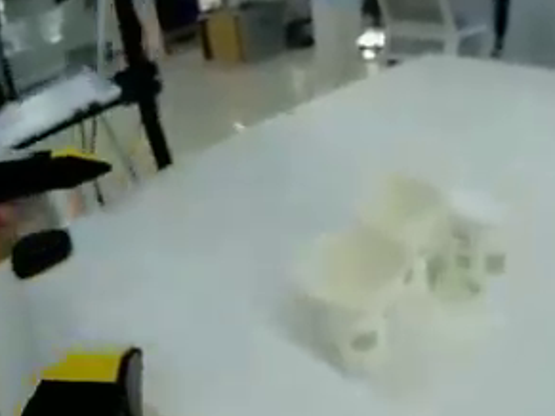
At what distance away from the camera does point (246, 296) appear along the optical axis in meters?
0.361

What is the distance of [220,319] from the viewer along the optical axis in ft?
1.126

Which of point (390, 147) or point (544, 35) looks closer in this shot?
point (390, 147)

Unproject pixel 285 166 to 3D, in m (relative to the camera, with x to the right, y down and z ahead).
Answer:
(0.011, -0.058, 0.573)

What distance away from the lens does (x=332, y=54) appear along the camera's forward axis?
116.18 inches

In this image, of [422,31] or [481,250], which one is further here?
[422,31]

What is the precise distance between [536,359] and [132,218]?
491mm

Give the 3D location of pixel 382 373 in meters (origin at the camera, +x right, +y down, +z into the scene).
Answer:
(0.069, 0.118, 0.262)

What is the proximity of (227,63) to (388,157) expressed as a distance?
506.2 cm

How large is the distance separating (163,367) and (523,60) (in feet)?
3.437

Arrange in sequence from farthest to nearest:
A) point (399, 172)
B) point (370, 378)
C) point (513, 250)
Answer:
point (399, 172) > point (513, 250) > point (370, 378)

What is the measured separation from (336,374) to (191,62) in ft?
20.676

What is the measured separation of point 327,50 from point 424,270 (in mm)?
2961

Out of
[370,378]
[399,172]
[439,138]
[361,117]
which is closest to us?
[370,378]

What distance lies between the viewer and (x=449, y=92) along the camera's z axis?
0.742 meters

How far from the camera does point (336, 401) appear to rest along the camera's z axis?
25.2 cm

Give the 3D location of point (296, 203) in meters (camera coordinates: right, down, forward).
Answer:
(0.023, -0.006, 0.484)

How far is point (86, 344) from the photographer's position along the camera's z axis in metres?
0.340

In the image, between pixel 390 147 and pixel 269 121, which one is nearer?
pixel 390 147

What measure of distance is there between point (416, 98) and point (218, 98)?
3408 mm

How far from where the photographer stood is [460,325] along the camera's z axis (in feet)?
0.915

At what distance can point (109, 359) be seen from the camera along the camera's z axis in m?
0.103

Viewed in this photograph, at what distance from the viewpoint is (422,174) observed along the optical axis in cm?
48.1
